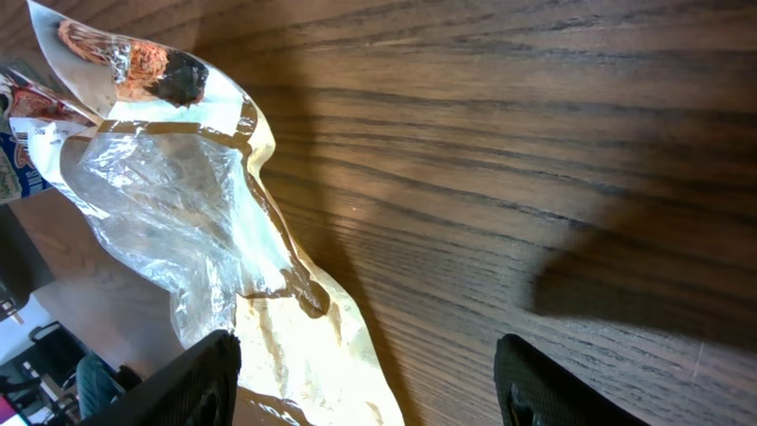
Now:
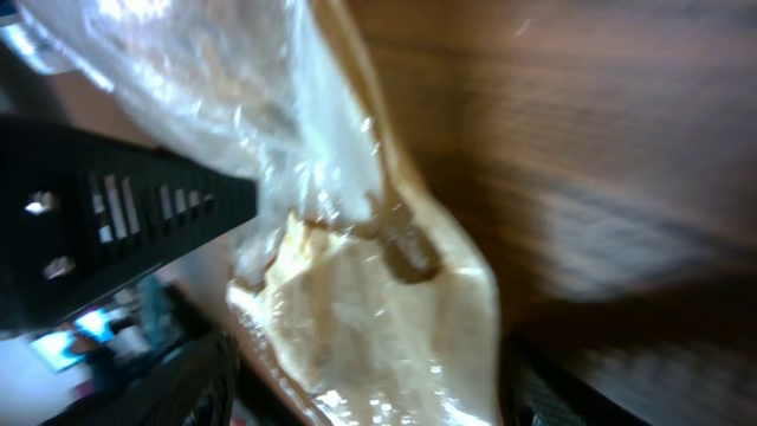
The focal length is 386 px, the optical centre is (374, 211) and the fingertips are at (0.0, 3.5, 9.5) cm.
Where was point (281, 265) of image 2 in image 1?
[240, 325]
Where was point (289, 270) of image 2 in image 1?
[246, 326]
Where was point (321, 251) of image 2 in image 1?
[263, 310]
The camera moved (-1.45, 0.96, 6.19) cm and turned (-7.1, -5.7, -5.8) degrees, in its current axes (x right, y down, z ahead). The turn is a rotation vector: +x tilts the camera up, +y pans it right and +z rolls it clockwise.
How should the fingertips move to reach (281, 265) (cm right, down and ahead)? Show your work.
Match in image 1: (240, 325)
Lens distortion: small
Without the rotation = (240, 325) rotated by (7.1, 5.7, 5.8) degrees = (277, 261)
Disparity in x = 277 - 281 = -4 px, too small to triangulate
Estimated depth ~ 13.9 cm
Right of the camera = (x - centre x) * depth / focal length = (281 - 374) * 13.9 / 386 = -3.3 cm
Down from the camera = (y - centre y) * depth / focal length = (265 - 211) * 13.9 / 386 = 1.9 cm
Offset = (right, down, depth) - fingertips = (-3.3, 1.9, 13.9) - (0.0, 3.5, 9.5) = (-3.3, -1.6, 4.4) cm
Between the fingers? no
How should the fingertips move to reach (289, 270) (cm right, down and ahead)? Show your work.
Match in image 1: (246, 326)
Lens distortion: small
Without the rotation = (246, 326) rotated by (7.1, 5.7, 5.8) degrees = (282, 262)
Disparity in y = 262 - 270 = -8 px, too small to triangulate
Estimated depth ~ 13.7 cm
Right of the camera = (x - centre x) * depth / focal length = (289 - 374) * 13.7 / 386 = -3.0 cm
Down from the camera = (y - centre y) * depth / focal length = (270 - 211) * 13.7 / 386 = 2.1 cm
Offset = (right, down, depth) - fingertips = (-3.0, 2.1, 13.7) - (0.0, 3.5, 9.5) = (-3.0, -1.4, 4.2) cm
Between the fingers? no
